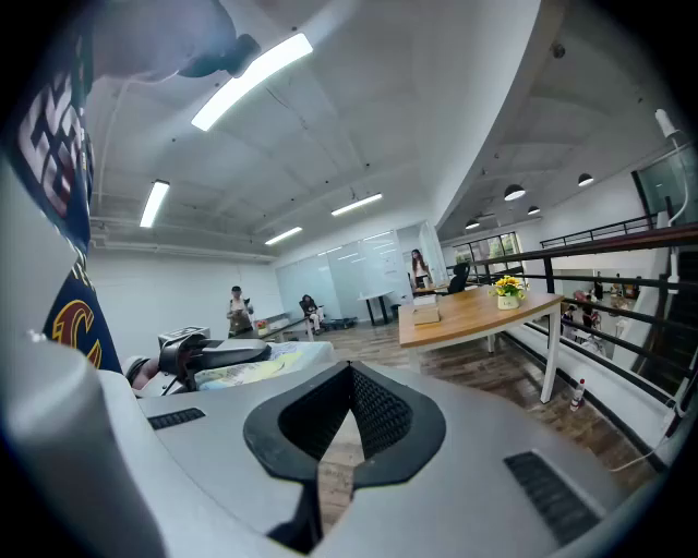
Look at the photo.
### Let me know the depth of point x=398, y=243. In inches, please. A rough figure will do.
around 168 in

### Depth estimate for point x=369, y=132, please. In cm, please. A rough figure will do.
around 241 cm

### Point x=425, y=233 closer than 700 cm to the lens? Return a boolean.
true

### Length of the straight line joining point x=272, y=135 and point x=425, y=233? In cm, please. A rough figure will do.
around 412 cm

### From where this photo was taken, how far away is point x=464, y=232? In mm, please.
around 5388 mm

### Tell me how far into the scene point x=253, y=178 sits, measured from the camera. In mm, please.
around 2808 mm

